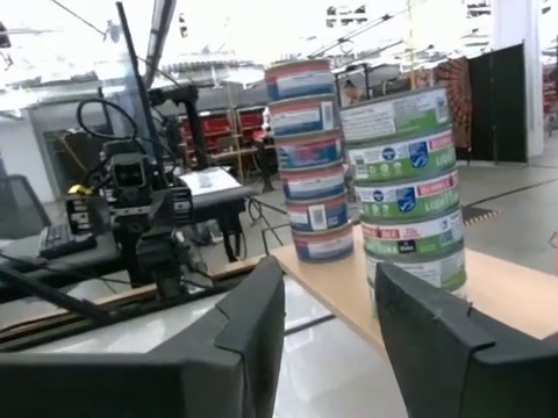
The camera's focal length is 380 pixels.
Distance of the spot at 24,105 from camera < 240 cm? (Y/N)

N

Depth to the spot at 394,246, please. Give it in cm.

29.6 cm

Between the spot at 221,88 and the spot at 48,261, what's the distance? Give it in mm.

4623 mm

